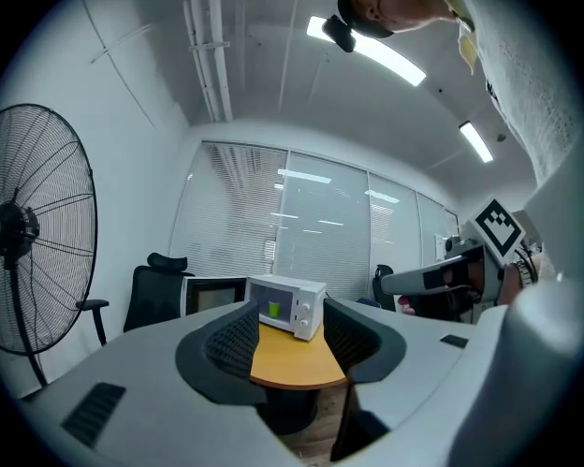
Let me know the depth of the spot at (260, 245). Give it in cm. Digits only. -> 143.8
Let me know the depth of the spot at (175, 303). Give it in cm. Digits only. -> 79.7
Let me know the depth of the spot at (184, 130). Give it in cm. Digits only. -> 132.2
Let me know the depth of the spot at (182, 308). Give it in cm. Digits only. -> 50.7
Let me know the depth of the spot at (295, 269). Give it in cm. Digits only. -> 145.7
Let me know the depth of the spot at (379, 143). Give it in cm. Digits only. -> 203.2
